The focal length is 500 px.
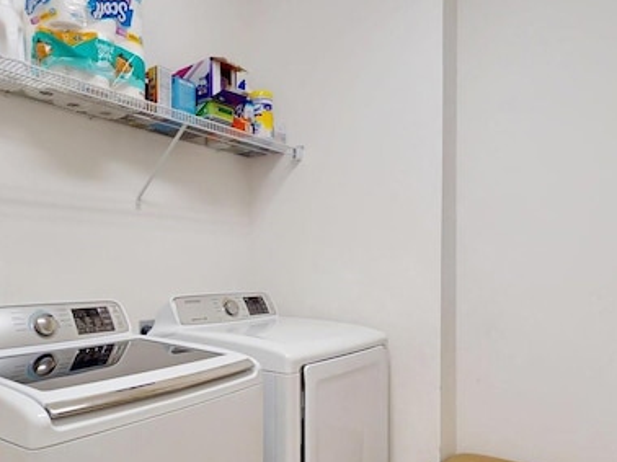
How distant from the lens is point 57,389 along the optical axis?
2.99 feet

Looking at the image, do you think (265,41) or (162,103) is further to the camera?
(265,41)

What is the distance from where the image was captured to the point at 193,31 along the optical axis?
87.3 inches

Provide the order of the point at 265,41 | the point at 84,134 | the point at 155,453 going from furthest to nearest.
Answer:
the point at 265,41 → the point at 84,134 → the point at 155,453

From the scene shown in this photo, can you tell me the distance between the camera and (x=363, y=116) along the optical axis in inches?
85.5

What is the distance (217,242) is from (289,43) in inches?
39.1

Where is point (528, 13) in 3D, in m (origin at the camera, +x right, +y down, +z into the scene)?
(0.80, -0.80, 2.01)

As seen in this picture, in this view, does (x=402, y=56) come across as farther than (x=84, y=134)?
Yes

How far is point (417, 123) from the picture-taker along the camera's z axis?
2.03 m

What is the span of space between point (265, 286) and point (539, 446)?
128 cm

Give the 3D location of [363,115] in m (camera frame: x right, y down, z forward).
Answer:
(0.22, -0.48, 2.17)

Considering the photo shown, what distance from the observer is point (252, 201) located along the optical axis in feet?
8.13

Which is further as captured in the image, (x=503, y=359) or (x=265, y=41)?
(x=265, y=41)

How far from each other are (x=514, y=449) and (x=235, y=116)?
1.66m

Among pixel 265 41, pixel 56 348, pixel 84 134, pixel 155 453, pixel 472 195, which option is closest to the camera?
pixel 155 453

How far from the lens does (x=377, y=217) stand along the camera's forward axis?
2096 millimetres

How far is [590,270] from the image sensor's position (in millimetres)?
1833

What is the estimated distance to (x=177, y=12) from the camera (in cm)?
213

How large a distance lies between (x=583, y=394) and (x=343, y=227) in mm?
1054

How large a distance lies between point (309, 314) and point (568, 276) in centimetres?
101

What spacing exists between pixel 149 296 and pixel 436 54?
4.69ft

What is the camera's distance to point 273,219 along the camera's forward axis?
94.4 inches

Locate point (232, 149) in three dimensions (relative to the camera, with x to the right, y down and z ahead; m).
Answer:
(-0.35, -0.36, 2.28)
